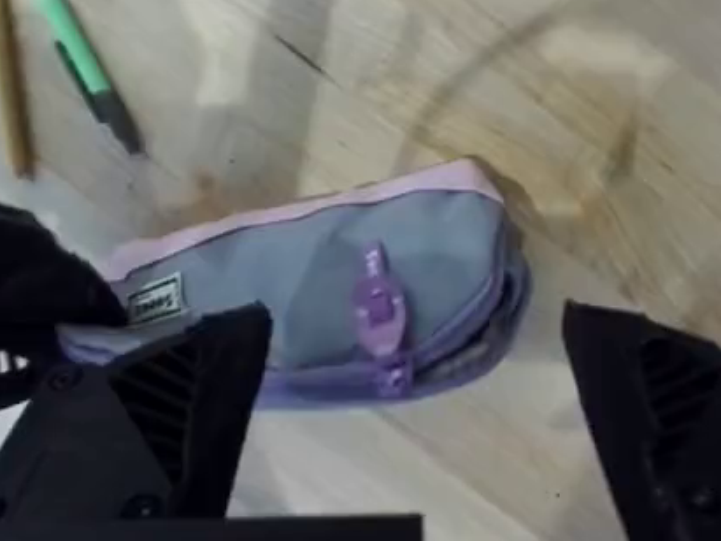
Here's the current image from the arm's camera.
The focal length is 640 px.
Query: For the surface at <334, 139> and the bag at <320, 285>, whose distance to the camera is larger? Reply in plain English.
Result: The surface at <334, 139>, it's more distant.
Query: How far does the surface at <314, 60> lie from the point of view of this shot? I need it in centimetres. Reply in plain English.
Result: 30.4 cm.
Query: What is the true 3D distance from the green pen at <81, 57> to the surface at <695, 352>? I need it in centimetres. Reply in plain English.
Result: 31.4 cm or so.
